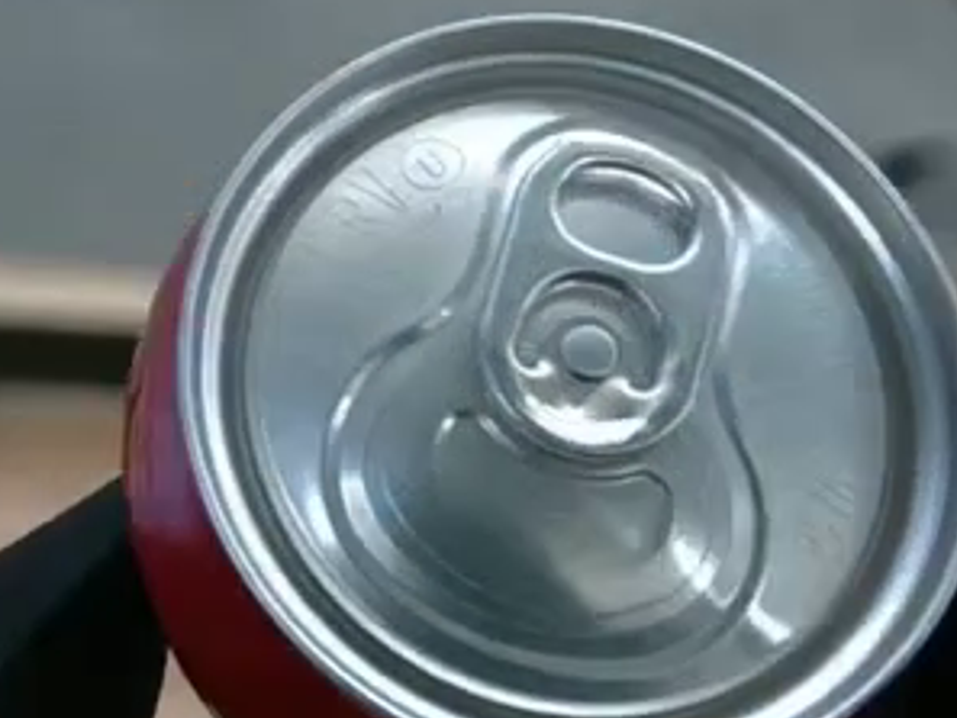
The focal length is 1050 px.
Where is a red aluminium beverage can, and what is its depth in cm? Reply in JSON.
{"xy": [559, 452], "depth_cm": 6.7}
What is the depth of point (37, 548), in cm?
8.4
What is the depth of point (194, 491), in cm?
6.7
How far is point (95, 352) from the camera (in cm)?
34.4
